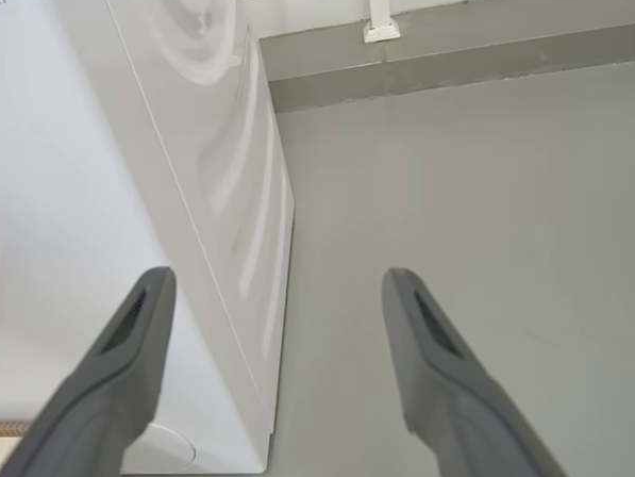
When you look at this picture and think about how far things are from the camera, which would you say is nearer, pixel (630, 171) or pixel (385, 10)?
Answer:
Should be pixel (630, 171).
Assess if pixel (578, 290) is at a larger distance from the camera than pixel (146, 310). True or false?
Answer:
True
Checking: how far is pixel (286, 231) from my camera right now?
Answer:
Somewhere near 69.2 cm.
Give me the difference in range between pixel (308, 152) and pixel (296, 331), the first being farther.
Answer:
Approximately 27.0 cm.
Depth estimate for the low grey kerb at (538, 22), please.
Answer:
Maybe 95.4 cm.
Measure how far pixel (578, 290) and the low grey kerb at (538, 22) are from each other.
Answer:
approx 57.6 cm
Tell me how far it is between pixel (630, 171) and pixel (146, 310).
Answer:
That's roughly 78.1 cm.
